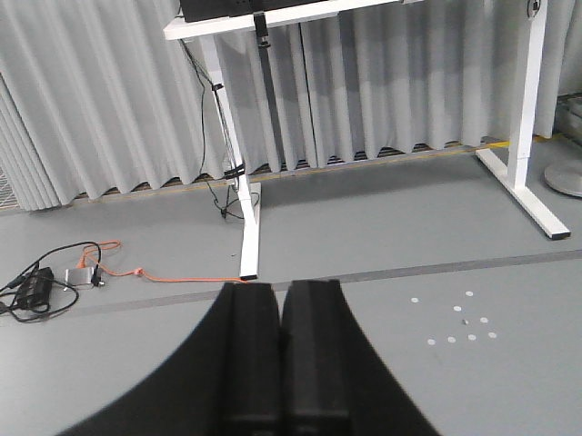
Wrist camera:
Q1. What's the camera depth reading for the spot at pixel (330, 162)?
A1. ~7.1 feet

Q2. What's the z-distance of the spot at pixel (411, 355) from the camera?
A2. ~3.9 feet

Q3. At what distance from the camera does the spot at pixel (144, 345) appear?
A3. ~4.4 feet

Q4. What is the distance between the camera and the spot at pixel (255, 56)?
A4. ~6.2 feet

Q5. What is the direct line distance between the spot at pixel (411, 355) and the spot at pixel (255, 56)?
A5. ~4.3 feet

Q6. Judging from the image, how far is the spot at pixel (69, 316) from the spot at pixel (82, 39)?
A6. ~3.8 feet

